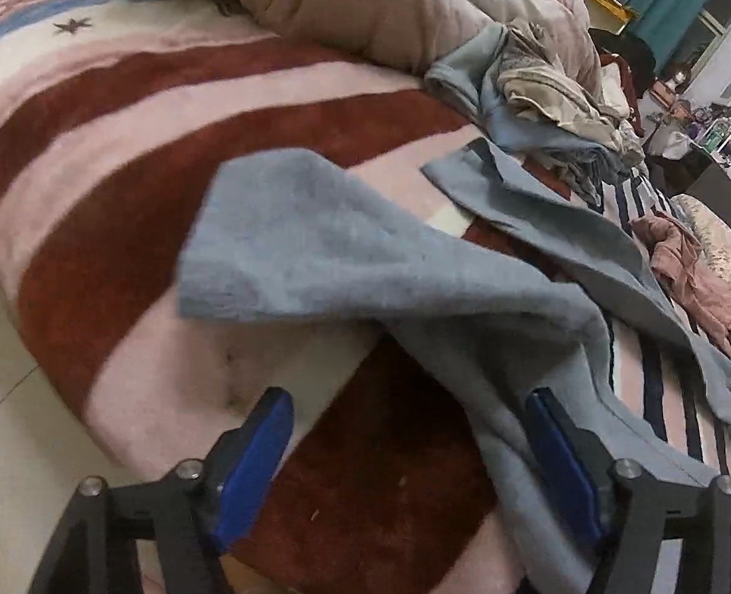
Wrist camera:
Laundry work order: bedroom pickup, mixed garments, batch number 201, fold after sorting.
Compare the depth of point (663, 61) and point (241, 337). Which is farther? point (663, 61)
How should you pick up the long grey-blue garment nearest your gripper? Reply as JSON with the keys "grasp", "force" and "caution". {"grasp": "pinch a raised fold of the fabric between both fingers", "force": "gentle but firm enough that the cloth does not slip", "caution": "avoid pinching the blanket underneath along with it"}
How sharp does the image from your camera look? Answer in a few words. Somewhat soft and slightly blurry.
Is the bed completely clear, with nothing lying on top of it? No, there are clothes and other fabric items lying on it.
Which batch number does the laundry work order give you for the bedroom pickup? The work order gives batch number 201.
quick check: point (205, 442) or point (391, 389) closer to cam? point (205, 442)
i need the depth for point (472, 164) around 278 millimeters
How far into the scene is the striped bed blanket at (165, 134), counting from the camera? around 169 millimeters
